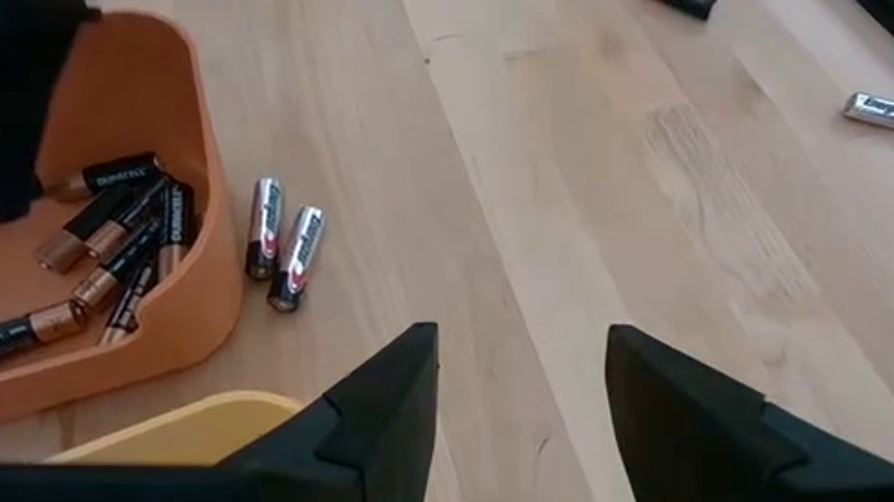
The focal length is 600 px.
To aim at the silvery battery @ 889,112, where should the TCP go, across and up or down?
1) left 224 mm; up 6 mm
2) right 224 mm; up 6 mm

2

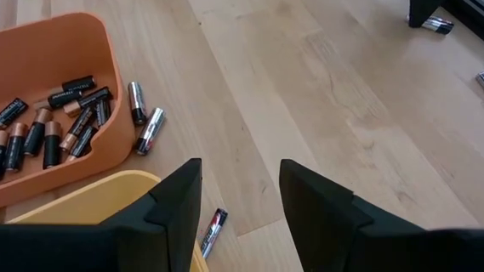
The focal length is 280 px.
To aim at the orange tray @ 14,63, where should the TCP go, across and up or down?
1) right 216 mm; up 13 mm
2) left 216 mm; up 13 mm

2

